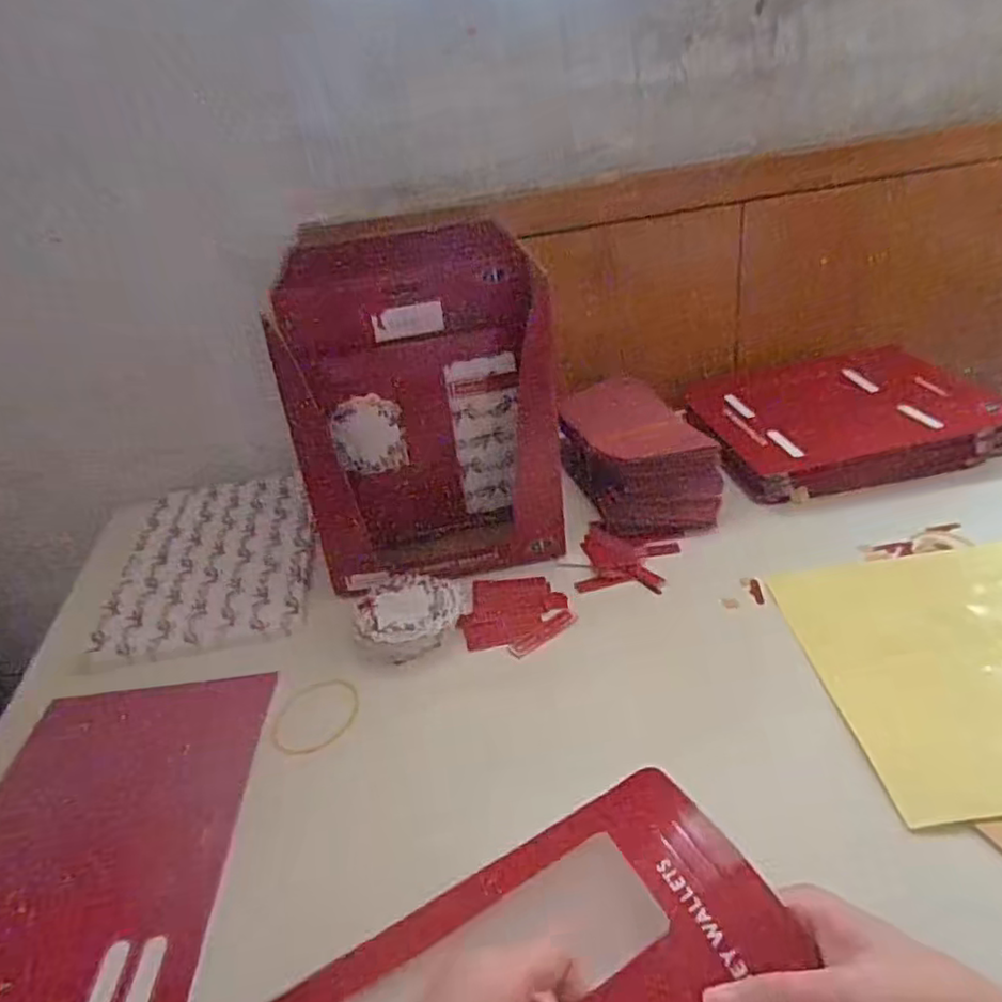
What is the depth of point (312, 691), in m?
0.481
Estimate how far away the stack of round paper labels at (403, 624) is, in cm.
54.5
